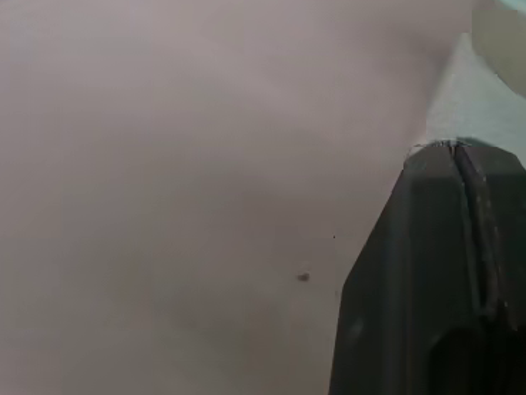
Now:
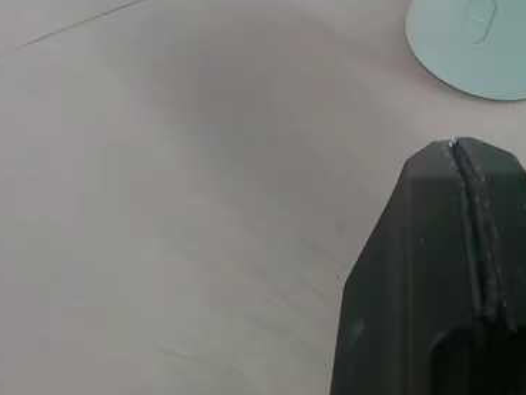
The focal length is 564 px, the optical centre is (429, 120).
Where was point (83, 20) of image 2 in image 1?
out of view
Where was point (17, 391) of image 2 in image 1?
out of view
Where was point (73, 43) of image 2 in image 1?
out of view
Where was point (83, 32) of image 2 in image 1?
out of view
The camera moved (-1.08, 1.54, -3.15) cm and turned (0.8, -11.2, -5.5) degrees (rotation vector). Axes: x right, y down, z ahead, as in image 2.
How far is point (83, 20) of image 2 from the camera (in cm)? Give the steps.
Same point in image 1: out of view, so can't triangulate
Depth ≈ 24.5 cm
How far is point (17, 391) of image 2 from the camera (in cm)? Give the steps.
Same point in image 1: out of view, so can't triangulate
Depth ≈ 14.3 cm
